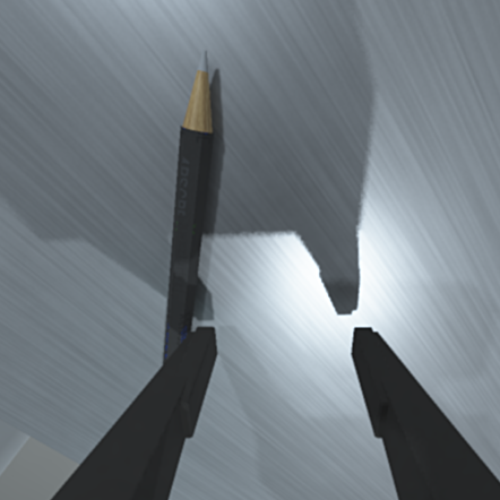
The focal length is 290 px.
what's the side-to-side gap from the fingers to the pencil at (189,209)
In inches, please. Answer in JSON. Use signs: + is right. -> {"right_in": -1.1}
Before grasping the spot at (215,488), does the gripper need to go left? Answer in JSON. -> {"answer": true}
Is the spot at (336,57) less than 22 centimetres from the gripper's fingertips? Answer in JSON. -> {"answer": true}
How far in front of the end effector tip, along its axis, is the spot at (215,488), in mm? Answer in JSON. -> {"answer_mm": 13}
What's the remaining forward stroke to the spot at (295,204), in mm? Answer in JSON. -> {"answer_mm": 10}
